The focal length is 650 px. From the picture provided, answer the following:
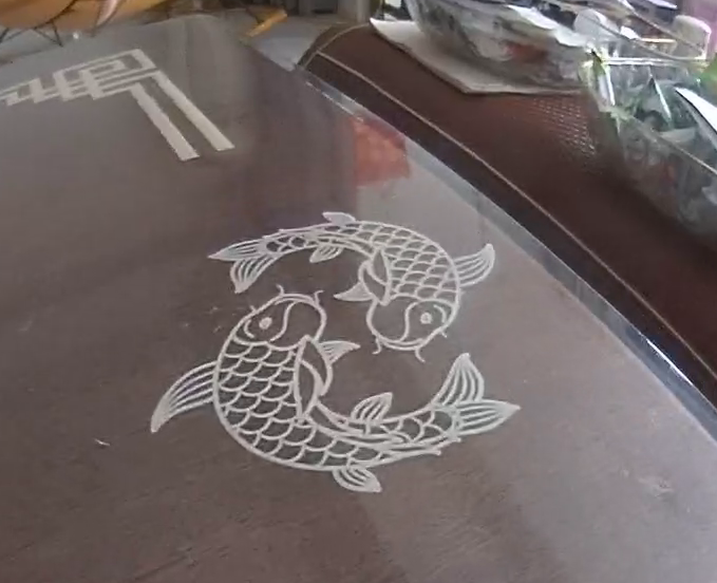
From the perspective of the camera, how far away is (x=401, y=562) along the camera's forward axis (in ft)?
0.398

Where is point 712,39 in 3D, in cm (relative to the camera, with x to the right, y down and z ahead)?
(34.8, -27.6, 55.7)

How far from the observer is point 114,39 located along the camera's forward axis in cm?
41.0

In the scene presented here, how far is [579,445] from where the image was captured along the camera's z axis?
0.479ft

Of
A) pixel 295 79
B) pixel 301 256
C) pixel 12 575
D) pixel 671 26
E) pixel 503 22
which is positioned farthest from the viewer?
pixel 671 26

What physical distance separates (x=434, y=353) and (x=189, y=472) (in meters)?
0.069

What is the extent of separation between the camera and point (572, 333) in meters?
0.177

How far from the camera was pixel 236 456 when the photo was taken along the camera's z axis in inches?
5.55

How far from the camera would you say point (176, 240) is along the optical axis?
0.209 metres

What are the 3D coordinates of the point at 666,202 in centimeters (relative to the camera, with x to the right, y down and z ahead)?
(16.9, -5.8, 33.5)

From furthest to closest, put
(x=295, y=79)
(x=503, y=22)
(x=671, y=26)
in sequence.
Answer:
(x=671, y=26)
(x=503, y=22)
(x=295, y=79)

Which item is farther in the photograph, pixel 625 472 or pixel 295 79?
pixel 295 79

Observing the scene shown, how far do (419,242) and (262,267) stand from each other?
5.0 centimetres

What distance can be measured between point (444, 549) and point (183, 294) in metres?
0.106

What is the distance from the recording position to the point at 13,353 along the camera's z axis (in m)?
0.169

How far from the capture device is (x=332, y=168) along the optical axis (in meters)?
0.246

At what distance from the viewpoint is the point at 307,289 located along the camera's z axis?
0.188 meters

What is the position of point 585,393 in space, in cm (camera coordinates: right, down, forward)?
(5.8, 2.4, 15.9)

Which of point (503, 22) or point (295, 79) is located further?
point (503, 22)

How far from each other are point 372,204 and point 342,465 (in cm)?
11.0

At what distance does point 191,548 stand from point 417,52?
51.6cm

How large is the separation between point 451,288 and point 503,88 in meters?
0.361
